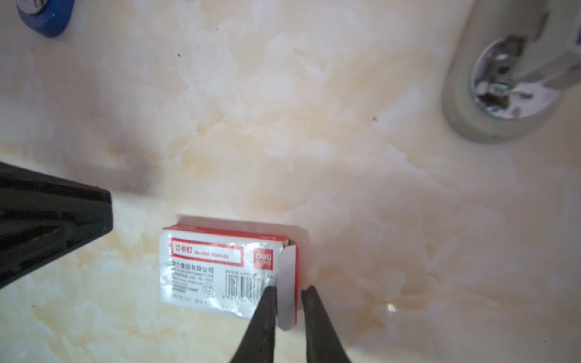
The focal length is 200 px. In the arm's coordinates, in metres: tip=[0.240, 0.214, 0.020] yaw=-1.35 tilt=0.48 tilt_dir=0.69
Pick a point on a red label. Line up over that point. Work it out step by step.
Red label: pixel (263, 255)
Where the gripper would land: (286, 298)
Error right in the picture ≈ -0.011 m
Error up in the picture ≈ 0.020 m
Picture right, in the arm's axes = (cos(yaw), sin(yaw)) = (cos(-1.35), sin(-1.35)) = (0.219, -0.976)
Picture up, in the arm's axes = (-sin(yaw), cos(yaw)) = (0.976, 0.219)
Move = error right × picture right + error up × picture up = -0.011 × (0.219, -0.976) + 0.020 × (0.976, 0.219) = (0.017, 0.015) m
New position = tip + move = (0.240, 0.214) + (0.017, 0.015) = (0.257, 0.229) m
Length of the move = √(0.017² + 0.015²) = 0.023 m
Lined up before moving (within 0.02 m)? 0.023 ≥ 0.02, so no
